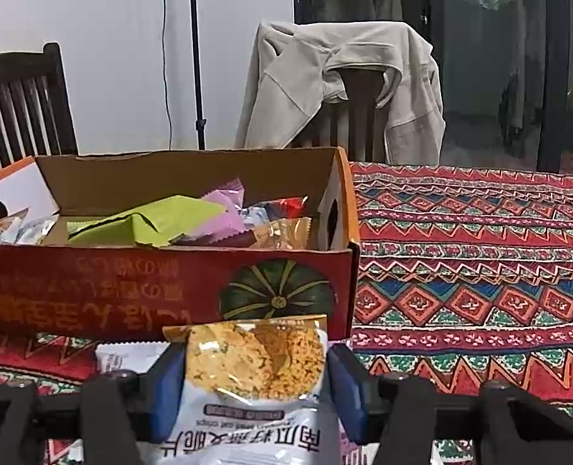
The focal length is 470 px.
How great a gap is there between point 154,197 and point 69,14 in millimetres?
1016

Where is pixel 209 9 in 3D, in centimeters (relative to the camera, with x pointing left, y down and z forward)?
(29.0, -86.7, 166.0)

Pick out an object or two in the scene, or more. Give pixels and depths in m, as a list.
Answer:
- green packet [143, 220]: 0.240 m
- white crisp packet [254, 381]: 0.119 m

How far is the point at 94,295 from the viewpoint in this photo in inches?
9.61

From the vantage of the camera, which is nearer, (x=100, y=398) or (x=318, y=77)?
(x=100, y=398)

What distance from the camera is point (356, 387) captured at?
0.100 m

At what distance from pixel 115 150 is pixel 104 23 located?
1.396 feet

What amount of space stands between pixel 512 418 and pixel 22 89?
116.8 centimetres

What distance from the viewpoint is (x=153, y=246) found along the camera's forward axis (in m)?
0.229

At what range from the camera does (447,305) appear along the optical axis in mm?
304

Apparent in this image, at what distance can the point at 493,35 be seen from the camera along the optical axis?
201.8cm

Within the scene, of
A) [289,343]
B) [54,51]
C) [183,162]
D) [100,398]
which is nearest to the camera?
[100,398]

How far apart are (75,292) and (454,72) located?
7.301 feet

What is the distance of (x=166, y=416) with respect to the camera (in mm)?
96

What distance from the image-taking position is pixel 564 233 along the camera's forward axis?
41.2 centimetres

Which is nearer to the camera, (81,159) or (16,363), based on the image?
(16,363)

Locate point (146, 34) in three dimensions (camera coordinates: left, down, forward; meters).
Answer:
(0.508, -0.735, 1.567)

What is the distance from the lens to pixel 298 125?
122.6 centimetres
